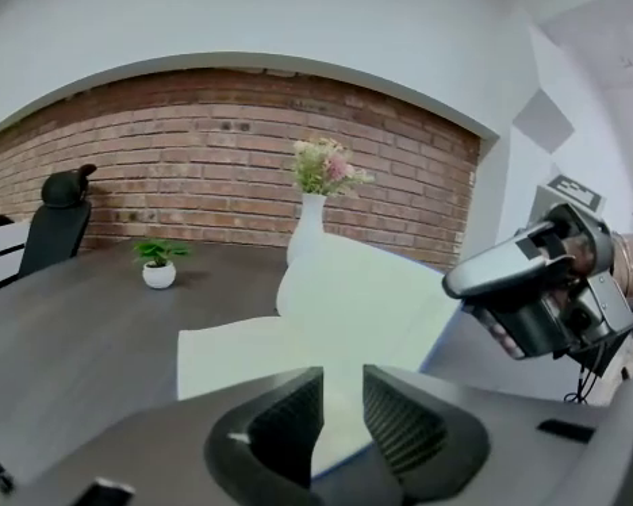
[request] Is the spot at pixel <218, 98> farther from the camera than the spot at pixel <263, 313>, or is it the other way around?
[reply] the spot at pixel <218, 98>
[request] Estimate the distance that separates the spot at pixel <399, 213> and the spot at pixel <318, 179>. No need to be exact. Write numbers in words.
[reply] fifty-three centimetres
[request] If you measured straight from the spot at pixel <263, 313> to the spot at pixel <207, 232> with a ruler, what would you get? No need to be exact. Write numbers in words.
[reply] fifty-eight centimetres
[request] Next: the spot at pixel <231, 99> or the spot at pixel <318, 179>, which is closer to the camera?
[reply] the spot at pixel <318, 179>
[request] Tell me if the spot at pixel <478, 336> is beyond 60 centimetres from the camera. Reply YES or NO.
[reply] NO
